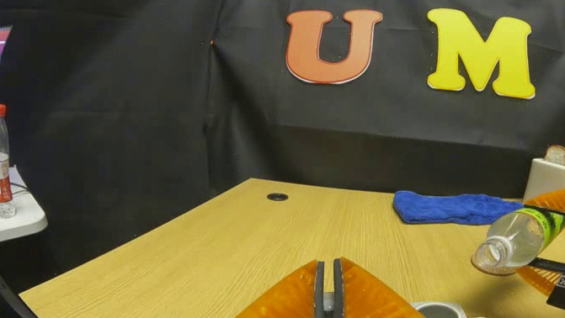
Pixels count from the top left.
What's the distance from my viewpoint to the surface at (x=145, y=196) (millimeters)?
789 millimeters
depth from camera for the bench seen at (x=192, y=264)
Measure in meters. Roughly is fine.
0.34 meters
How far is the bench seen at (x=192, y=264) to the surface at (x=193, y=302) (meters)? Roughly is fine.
0.09 meters
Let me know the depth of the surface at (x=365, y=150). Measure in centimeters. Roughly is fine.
73 centimeters
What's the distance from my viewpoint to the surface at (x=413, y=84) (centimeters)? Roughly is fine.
66 centimeters
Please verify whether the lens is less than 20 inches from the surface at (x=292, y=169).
no
